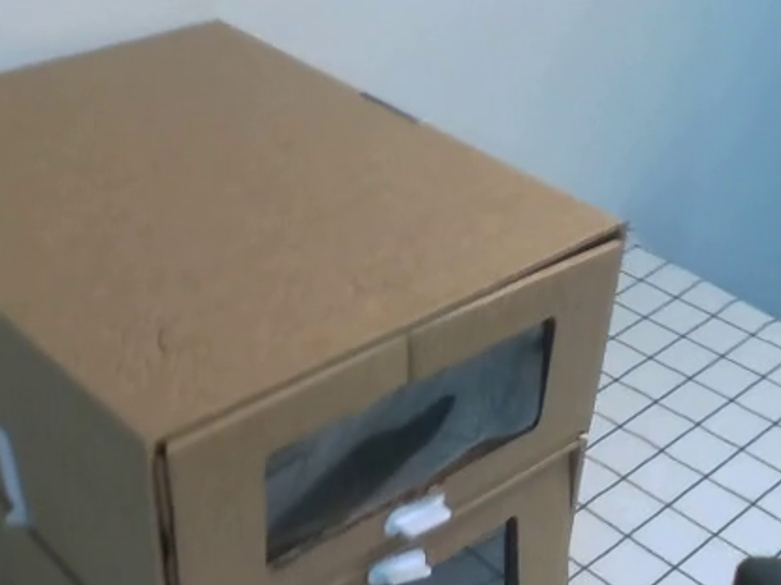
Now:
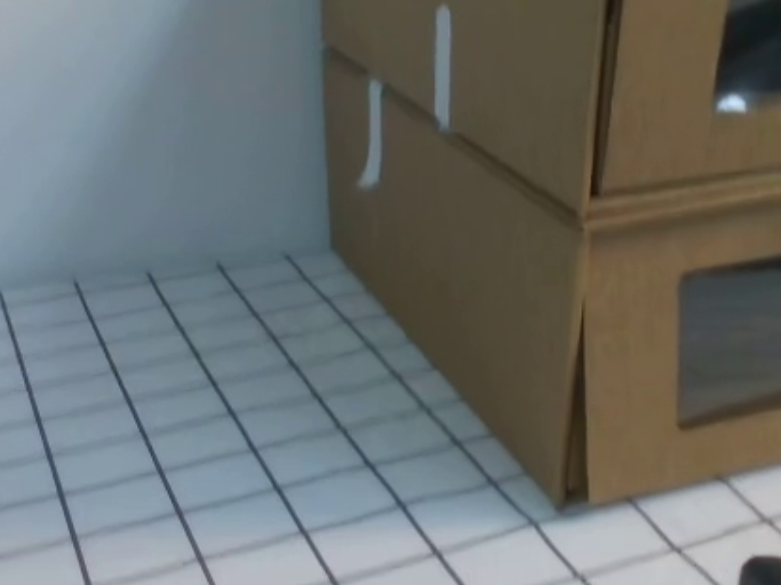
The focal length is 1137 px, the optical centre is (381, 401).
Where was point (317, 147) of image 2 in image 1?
out of view
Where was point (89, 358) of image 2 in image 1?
out of view
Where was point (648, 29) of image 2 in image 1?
[201, 551]
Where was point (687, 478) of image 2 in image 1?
out of view
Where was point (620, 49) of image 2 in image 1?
[179, 573]
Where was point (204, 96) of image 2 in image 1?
out of view
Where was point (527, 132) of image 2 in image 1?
[106, 580]
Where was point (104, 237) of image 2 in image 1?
out of view
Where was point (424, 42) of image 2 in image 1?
out of view
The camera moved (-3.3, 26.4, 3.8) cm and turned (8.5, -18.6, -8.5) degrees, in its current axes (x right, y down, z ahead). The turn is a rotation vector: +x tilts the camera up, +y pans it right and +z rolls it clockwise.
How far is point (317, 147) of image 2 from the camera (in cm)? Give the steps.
Match in image 1: out of view, so can't triangulate
Estimated depth ≈ 74.8 cm
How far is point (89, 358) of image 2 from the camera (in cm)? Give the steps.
Match in image 1: out of view, so can't triangulate
Estimated depth ≈ 64.8 cm
